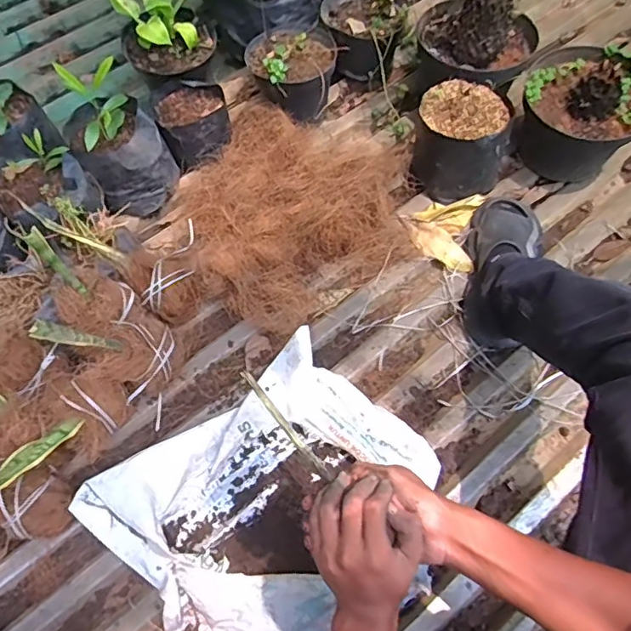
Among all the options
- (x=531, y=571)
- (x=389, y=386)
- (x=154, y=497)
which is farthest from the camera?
(x=389, y=386)

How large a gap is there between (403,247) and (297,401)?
0.335m

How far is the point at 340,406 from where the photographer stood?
746mm

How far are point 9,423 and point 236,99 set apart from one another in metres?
0.761

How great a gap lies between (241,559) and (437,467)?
0.963 feet

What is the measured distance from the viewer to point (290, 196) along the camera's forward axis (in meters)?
0.899

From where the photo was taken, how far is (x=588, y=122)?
2.925 ft

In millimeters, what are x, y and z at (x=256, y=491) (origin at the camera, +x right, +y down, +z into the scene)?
(-87, 259, 773)

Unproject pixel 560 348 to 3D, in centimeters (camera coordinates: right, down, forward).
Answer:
(26.9, 3.6, 57.7)

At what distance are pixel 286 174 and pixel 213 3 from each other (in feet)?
1.390

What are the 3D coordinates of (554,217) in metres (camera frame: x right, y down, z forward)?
(0.459, -0.189, 1.016)

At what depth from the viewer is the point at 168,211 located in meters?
0.983

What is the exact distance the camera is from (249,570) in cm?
67.6

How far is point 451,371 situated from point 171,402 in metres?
0.442

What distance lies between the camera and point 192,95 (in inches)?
38.14

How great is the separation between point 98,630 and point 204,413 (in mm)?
311

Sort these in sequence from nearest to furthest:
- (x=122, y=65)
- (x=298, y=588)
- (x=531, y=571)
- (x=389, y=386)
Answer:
(x=531, y=571)
(x=298, y=588)
(x=389, y=386)
(x=122, y=65)

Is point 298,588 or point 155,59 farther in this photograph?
point 155,59

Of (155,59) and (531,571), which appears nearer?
(531,571)

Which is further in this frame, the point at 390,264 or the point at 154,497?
the point at 390,264

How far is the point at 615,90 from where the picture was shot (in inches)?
34.89

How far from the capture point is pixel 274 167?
0.919 m

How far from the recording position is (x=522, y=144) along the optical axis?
0.975 metres
